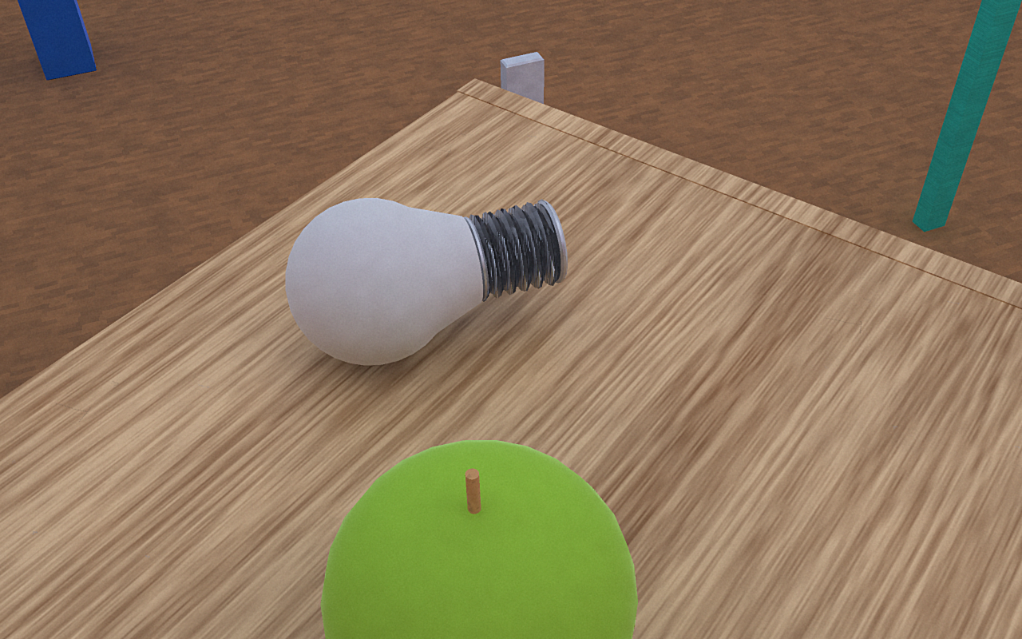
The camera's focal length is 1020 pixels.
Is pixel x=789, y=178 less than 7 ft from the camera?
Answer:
No
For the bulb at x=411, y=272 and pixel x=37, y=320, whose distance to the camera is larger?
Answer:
Pixel x=37, y=320
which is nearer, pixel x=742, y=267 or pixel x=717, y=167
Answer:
Pixel x=742, y=267
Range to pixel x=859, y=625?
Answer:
0.8 ft
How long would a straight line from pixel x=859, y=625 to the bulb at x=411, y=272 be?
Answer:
0.5 ft
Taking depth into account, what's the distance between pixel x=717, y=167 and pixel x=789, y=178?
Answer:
0.7 ft
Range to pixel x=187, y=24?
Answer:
11.9 ft
